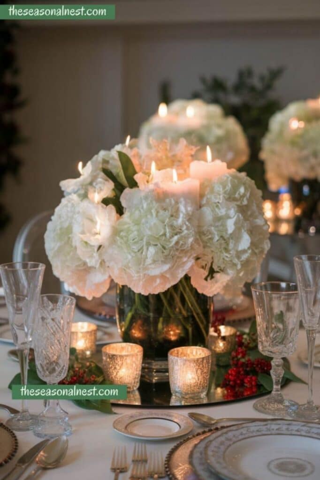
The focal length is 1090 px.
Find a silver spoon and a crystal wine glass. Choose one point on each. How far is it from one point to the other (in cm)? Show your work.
Silver spoon: at (213, 420), depth ≈ 154.7 cm
Crystal wine glass: at (53, 358), depth ≈ 155.2 cm
Difference across the image ≈ 24.3 cm
Depth difference = 155.2 − 154.7 = 0.5 cm
Total distance = √(difference across the image² + depth difference²) = √(24.3² + 0.5²) = 24.3 cm
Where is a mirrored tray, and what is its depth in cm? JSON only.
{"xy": [165, 397], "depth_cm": 166.2}
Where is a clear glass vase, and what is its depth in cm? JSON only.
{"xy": [163, 323], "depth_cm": 174.2}
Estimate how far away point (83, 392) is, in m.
1.631
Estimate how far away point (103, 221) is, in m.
1.671
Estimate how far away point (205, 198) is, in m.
1.693
